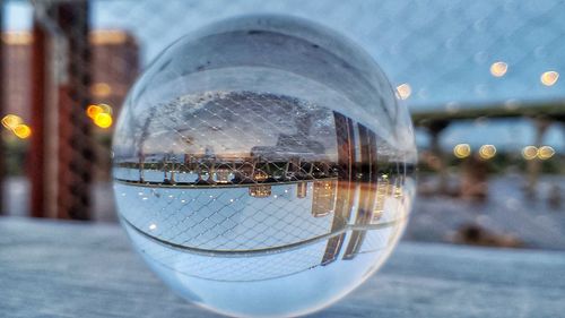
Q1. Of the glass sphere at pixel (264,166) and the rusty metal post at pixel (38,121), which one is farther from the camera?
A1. The rusty metal post

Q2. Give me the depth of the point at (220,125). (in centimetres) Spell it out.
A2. Twelve centimetres

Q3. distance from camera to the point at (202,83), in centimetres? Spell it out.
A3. Thirteen centimetres

